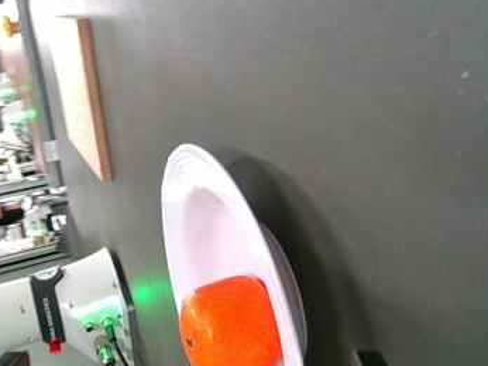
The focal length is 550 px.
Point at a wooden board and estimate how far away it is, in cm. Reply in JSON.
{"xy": [69, 40], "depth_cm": 80.9}
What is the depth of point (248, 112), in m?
0.332
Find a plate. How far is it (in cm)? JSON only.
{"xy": [215, 236], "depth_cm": 40.3}
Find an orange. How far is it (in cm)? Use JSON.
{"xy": [227, 322], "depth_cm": 32.4}
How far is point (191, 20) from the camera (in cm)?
38.8
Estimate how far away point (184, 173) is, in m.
0.373
